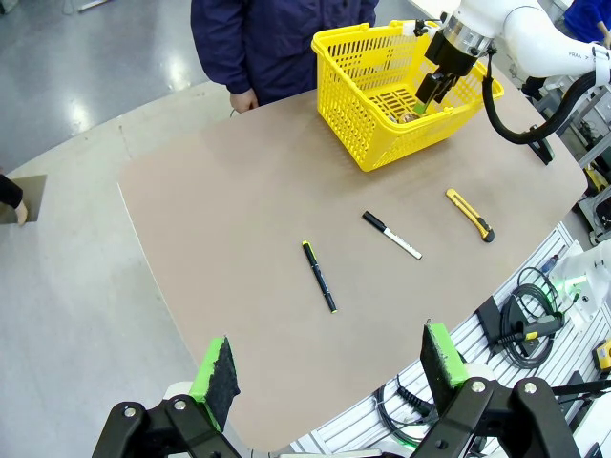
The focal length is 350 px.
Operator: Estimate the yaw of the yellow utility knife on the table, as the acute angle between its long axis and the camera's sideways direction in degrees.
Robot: 52°.
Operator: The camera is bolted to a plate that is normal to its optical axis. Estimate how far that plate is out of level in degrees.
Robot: 25°.
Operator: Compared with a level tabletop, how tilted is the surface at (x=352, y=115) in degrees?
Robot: 81°.
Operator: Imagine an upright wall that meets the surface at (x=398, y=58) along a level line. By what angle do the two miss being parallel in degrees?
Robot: 6°.
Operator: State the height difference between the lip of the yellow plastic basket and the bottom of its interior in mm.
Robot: 183 mm.
